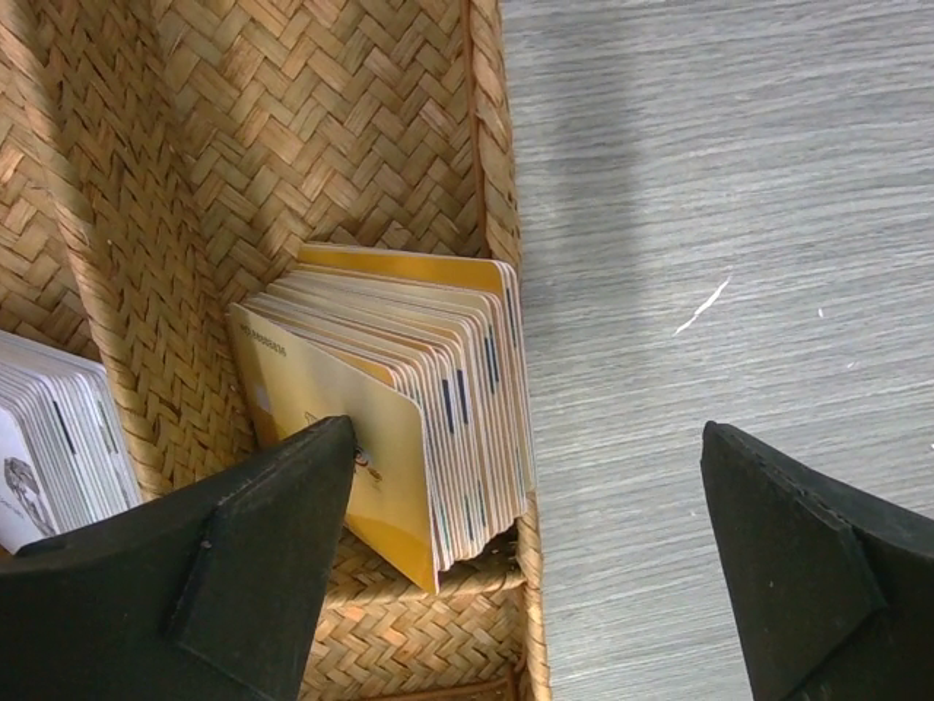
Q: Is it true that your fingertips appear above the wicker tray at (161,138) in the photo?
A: No
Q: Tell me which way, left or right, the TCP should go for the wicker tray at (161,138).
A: Left
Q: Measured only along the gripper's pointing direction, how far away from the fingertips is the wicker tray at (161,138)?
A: 6.0 centimeters
